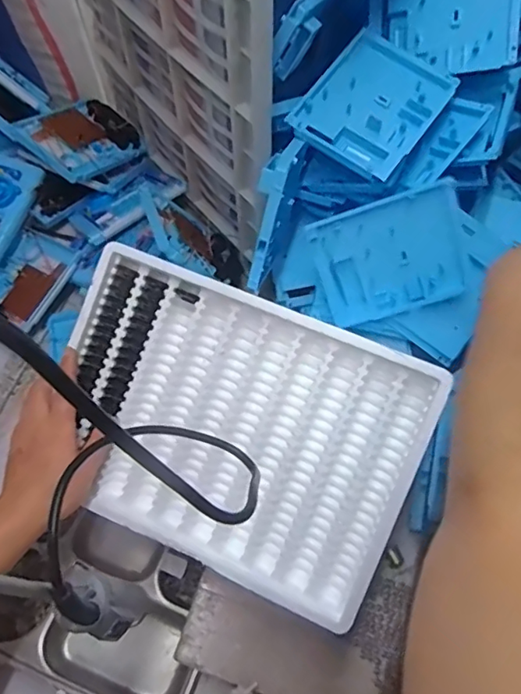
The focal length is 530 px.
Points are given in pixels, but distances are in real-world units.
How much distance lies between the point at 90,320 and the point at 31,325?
26.9 cm

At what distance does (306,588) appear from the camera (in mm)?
493

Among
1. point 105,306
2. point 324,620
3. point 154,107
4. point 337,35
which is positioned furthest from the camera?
point 154,107

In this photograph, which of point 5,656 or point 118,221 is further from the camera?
point 118,221

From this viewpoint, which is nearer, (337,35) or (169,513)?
(169,513)

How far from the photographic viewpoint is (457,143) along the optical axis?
1.950 ft

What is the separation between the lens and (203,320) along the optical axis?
0.514 meters

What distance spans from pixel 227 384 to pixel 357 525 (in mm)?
180

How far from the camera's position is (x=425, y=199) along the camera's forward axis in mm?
564

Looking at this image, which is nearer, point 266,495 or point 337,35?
point 266,495

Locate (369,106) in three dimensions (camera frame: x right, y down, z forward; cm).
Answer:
(12.1, -26.7, 59.0)

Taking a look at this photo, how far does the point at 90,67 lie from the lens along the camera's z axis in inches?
33.36

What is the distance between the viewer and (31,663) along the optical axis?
0.567 m

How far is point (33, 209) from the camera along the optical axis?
0.807m

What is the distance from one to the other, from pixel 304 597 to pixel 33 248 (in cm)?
63.0

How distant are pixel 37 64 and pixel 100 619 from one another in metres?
0.854

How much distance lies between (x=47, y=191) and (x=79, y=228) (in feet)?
0.243

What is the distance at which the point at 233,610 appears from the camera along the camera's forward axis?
584 mm

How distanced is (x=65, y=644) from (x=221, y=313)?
406 millimetres

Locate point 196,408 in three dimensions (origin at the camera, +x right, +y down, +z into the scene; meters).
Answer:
(-0.063, 0.060, 0.518)

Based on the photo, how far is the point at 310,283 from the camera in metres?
0.686

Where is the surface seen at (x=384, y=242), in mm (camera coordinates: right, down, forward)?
(138, -115, 590)

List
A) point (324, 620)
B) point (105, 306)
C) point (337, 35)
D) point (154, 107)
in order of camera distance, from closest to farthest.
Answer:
point (324, 620) → point (105, 306) → point (337, 35) → point (154, 107)
